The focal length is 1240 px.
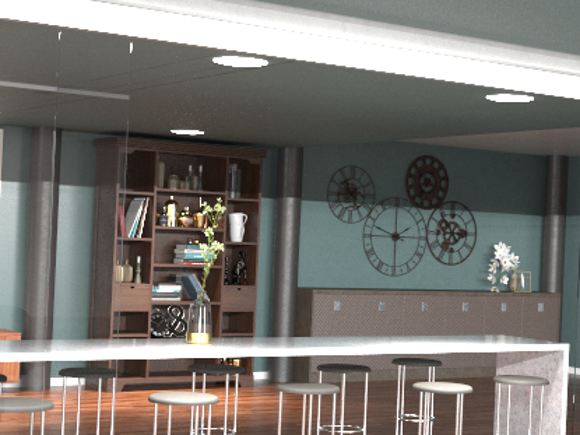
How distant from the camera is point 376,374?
36.6 feet

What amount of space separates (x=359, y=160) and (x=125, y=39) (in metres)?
7.63

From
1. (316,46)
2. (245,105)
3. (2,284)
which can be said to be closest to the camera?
(2,284)

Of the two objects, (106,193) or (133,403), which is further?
(133,403)

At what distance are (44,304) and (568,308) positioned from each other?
31.1 feet

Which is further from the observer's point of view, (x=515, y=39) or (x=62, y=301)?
(x=515, y=39)

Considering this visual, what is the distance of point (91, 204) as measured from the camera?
13.0 ft

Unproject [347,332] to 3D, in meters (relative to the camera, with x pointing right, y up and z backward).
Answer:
(0.51, -1.02, -11.00)

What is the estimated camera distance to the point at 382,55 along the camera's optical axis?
449 cm

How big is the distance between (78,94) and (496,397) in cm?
460

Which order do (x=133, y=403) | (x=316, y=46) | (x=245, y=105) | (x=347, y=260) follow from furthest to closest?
(x=347, y=260) → (x=133, y=403) → (x=245, y=105) → (x=316, y=46)

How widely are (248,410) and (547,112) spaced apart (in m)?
3.34

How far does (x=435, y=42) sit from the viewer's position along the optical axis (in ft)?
14.8

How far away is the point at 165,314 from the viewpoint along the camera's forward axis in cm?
1045

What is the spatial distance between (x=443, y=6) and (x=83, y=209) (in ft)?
4.34

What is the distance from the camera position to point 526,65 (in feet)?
15.6

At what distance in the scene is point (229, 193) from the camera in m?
10.4

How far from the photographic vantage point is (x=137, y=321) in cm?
1006

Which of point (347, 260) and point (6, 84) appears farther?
point (347, 260)

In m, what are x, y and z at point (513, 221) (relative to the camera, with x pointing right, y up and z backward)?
(2.28, -0.04, -12.53)

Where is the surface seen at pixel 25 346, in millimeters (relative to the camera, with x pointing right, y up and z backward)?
(-801, -392, -3834)

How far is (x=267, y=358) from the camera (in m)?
11.0

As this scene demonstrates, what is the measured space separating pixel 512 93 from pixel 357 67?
1928mm
